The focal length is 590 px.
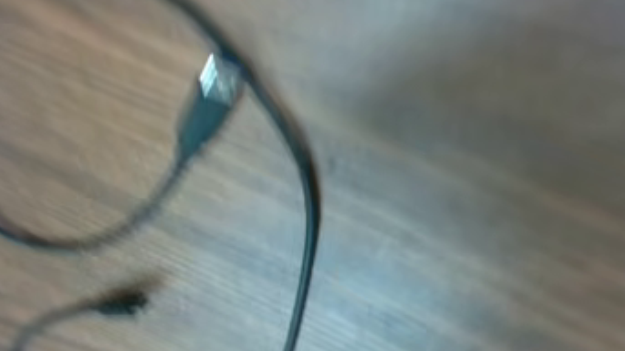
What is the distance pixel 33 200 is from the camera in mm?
284

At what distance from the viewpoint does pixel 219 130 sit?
241 mm

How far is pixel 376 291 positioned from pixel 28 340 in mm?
207

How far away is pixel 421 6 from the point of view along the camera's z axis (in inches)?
8.00

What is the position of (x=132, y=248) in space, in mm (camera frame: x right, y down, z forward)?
(-85, 35, 276)

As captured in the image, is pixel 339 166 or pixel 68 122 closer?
pixel 339 166

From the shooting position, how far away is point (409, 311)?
243 mm

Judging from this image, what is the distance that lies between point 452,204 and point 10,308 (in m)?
0.247

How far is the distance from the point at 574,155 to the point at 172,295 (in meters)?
0.185

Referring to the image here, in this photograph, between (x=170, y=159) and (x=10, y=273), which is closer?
(x=170, y=159)

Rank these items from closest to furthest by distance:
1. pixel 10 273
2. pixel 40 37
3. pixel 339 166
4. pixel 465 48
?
pixel 465 48, pixel 339 166, pixel 40 37, pixel 10 273

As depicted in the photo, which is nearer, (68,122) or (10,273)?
(68,122)

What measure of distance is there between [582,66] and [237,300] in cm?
16.9

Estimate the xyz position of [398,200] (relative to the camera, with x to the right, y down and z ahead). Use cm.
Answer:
(3.3, 1.0, 22.8)

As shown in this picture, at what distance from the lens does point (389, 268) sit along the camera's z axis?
0.239 meters

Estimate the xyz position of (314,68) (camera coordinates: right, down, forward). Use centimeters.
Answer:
(0.1, -3.9, 22.1)

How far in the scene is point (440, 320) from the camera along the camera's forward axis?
0.788 feet

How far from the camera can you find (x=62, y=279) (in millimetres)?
297

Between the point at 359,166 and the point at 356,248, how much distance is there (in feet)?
0.115

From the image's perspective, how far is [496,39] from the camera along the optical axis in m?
0.200

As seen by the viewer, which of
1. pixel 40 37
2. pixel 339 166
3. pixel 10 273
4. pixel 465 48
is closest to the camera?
pixel 465 48

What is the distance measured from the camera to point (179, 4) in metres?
0.229

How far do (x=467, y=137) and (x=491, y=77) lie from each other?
22 mm
